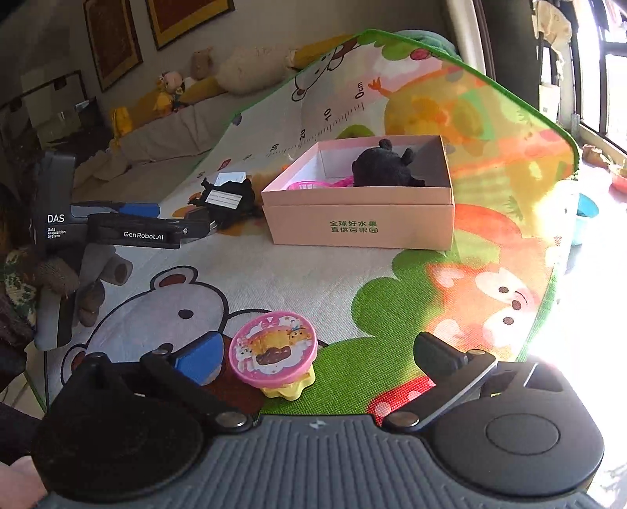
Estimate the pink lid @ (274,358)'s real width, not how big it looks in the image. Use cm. 5.5 centimetres
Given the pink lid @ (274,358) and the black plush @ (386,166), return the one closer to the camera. the pink lid
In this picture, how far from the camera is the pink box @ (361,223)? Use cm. 28.8 centimetres
